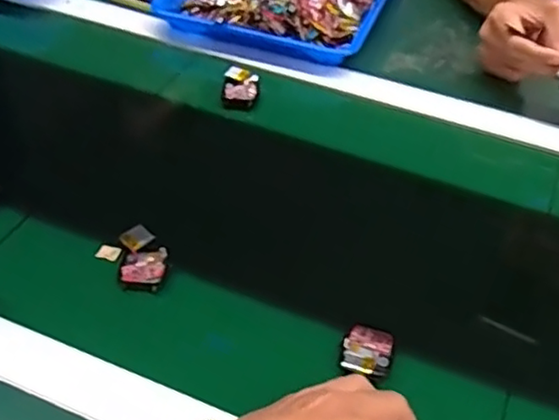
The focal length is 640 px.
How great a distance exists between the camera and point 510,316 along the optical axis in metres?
1.08

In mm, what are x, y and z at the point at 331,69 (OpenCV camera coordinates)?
(57, -147, 705)

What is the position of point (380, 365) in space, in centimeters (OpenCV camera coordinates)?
(7.1, 10.9, 43.8)

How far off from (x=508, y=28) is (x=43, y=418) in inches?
21.97

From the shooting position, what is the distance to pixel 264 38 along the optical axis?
709 millimetres

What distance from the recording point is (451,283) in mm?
1167

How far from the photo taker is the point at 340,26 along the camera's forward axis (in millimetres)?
733

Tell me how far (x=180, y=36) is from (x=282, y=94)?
149 mm

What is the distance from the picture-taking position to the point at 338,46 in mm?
722

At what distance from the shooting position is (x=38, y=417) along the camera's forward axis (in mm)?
411

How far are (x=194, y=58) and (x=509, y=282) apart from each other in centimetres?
69.2

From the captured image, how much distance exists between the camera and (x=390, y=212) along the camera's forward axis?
48.15 inches

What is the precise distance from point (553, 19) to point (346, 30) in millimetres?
214

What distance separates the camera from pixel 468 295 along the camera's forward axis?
1142 millimetres

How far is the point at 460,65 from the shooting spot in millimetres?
734

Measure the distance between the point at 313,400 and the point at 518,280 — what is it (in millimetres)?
836

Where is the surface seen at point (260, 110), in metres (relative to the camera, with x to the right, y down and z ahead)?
(-0.019, -0.102, 0.687)
